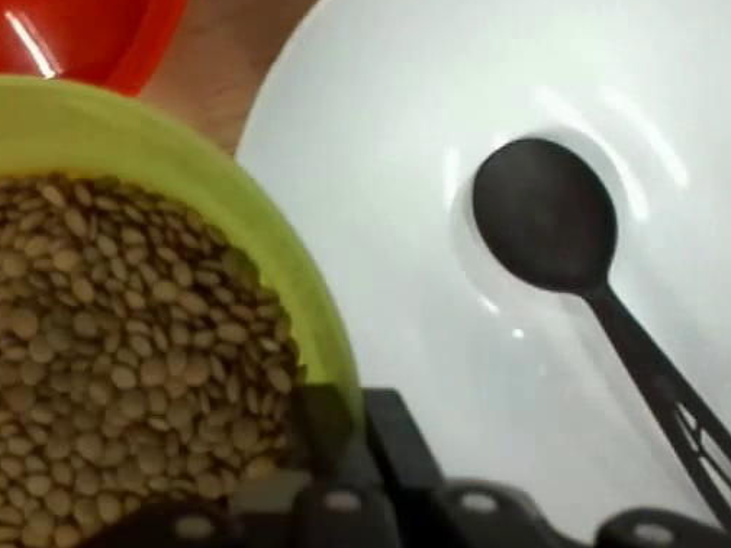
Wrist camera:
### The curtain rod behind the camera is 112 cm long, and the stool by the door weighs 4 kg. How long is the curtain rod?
The curtain rod is 112 cm long.

### So how far away from us is the black spoon at x=547, y=216 in this picture? [mm] Tell me briefly.
Close to 317mm.

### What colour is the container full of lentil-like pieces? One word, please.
Green

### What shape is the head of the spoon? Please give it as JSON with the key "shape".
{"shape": "oval"}

### How far does the point at x=358, y=55 sit from the black spoon at x=547, y=216? [mm] Tell me briefly.
Looks like 76mm.

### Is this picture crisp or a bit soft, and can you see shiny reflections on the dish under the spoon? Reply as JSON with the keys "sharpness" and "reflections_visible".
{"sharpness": "a bit soft", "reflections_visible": true}

